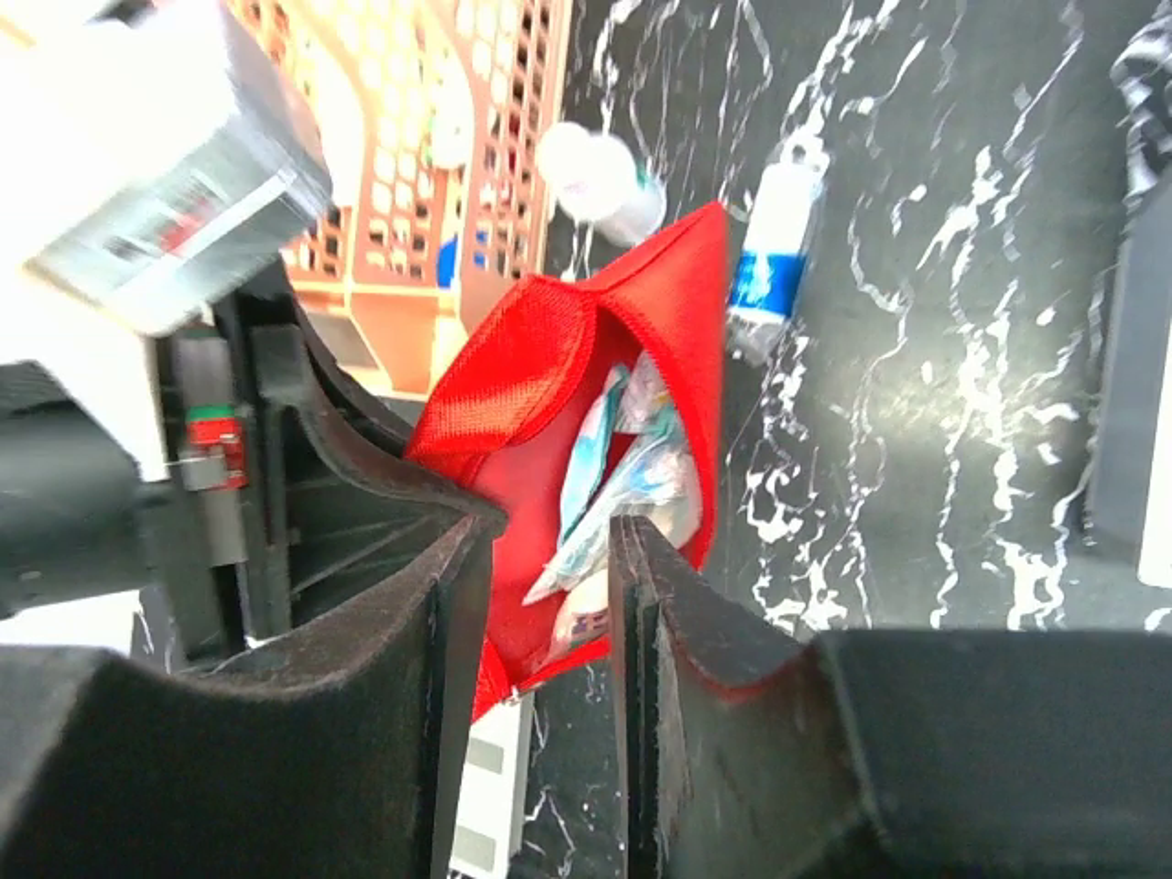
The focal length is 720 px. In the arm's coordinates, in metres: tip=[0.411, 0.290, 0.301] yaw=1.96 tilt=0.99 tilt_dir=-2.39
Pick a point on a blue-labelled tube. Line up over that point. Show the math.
Blue-labelled tube: pixel (770, 275)
Where the gripper would land: (694, 502)
Error right in the image ≈ -0.012 m, after correcting for the viewing angle (in raw pixels, the point is right of the landing spot)
Error up in the image ≈ 0.113 m
Image right, in the arm's axes = (cos(yaw), sin(yaw)) = (cos(1.96), sin(1.96)) = (-0.379, 0.925)
Image up, in the arm's axes = (-sin(yaw), cos(yaw)) = (-0.925, -0.379)
Move = error right × image right + error up × image up = -0.012 × (-0.379, 0.925) + 0.113 × (-0.925, -0.379) = (-0.100, -0.054) m
Goal = tip + move = (0.411, 0.290) + (-0.100, -0.054) = (0.311, 0.236) m
Distance to move = √((-0.100)² + (-0.054)²) = 0.114 m
Lined up already (within 0.02 m)? 0.114 ≥ 0.02, so no
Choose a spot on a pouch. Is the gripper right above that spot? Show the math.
Pouch: pixel (530, 385)
Where the gripper would land: (694, 502)
Error right in the image ≈ -0.031 m
Error up in the image ≈ 0.035 m
Image right, in the arm's axes = (cos(yaw), sin(yaw)) = (cos(1.96), sin(1.96)) = (-0.379, 0.925)
Image up, in the arm's axes = (-sin(yaw), cos(yaw)) = (-0.925, -0.379)
Move = error right × image right + error up × image up = -0.031 × (-0.379, 0.925) + 0.035 × (-0.925, -0.379) = (-0.021, -0.042) m
Goal = tip + move = (0.411, 0.290) + (-0.021, -0.042) = (0.390, 0.248) m
Distance to move = √((-0.021)² + (-0.042)²) = 0.047 m
Lined up (within 0.02 m)? 0.047 ≥ 0.02, so no
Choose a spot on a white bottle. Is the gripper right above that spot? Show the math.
White bottle: pixel (597, 165)
Where the gripper would land: (694, 502)
Error right in the image ≈ -0.084 m
Error up in the image ≈ 0.163 m
Image right, in the arm's axes = (cos(yaw), sin(yaw)) = (cos(1.96), sin(1.96)) = (-0.379, 0.925)
Image up, in the arm's axes = (-sin(yaw), cos(yaw)) = (-0.925, -0.379)
Move = error right × image right + error up × image up = -0.084 × (-0.379, 0.925) + 0.163 × (-0.925, -0.379) = (-0.119, -0.139) m
Goal = tip + move = (0.411, 0.290) + (-0.119, -0.139) = (0.292, 0.151) m
Distance to move = √((-0.119)² + (-0.139)²) = 0.183 m
Lined up (within 0.02 m)? 0.183 ≥ 0.02, so no
